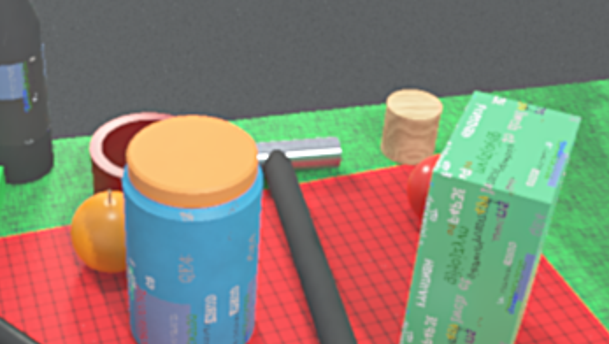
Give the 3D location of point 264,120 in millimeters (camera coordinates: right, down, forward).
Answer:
(-38, -48, 918)

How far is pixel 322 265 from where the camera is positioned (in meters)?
0.721

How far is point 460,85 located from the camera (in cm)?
216.1

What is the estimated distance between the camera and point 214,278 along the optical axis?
61.6cm

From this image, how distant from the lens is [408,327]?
645 millimetres

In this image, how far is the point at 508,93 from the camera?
3.223 ft

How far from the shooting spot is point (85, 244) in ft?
2.306

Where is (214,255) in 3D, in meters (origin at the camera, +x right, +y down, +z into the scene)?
(-0.055, 0.051, 0.604)

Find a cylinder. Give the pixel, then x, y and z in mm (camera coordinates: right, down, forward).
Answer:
(411, 127), at (89, -38, 851)

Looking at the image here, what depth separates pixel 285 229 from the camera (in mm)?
765

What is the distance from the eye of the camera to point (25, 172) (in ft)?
2.655
